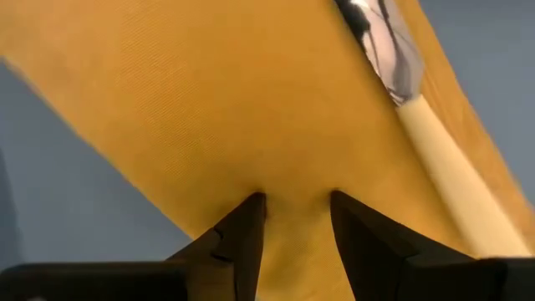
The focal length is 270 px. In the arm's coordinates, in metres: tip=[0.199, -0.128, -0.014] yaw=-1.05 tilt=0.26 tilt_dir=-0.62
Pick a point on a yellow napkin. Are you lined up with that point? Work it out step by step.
Yellow napkin: at (298, 188)
Where the gripper would land: (294, 200)
Error right in the image ≈ 0.000 m
Error up in the image ≈ 0.007 m
Image right, in the arm's axes = (cos(yaw), sin(yaw)) = (cos(-1.05), sin(-1.05)) = (0.498, -0.867)
Image up, in the arm's axes = (-sin(yaw), cos(yaw)) = (0.867, 0.498)
Move = error right × image right + error up × image up = 0.000 × (0.498, -0.867) + 0.007 × (0.867, 0.498) = (0.006, 0.003) m
New position = tip + move = (0.199, -0.128) + (0.006, 0.003) = (0.205, -0.125) m
Length of the move = √(0.006² + 0.003²) = 0.007 m
Lined up (within 0.02 m)? 0.007 < 0.02, so yes
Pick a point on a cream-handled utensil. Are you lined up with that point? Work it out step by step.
Cream-handled utensil: at (435, 143)
Where the gripper would land: (294, 200)
Error right in the image ≈ 0.050 m
Error up in the image ≈ 0.024 m
Image right, in the arm's axes = (cos(yaw), sin(yaw)) = (cos(-1.05), sin(-1.05)) = (0.498, -0.867)
Image up, in the arm's axes = (-sin(yaw), cos(yaw)) = (0.867, 0.498)
Move = error right × image right + error up × image up = 0.050 × (0.498, -0.867) + 0.024 × (0.867, 0.498) = (0.046, -0.031) m
New position = tip + move = (0.199, -0.128) + (0.046, -0.031) = (0.245, -0.159) m
Length of the move = √(0.046² + (-0.031)²) = 0.055 m
Lined up (within 0.02 m)? 0.055 ≥ 0.02, so no
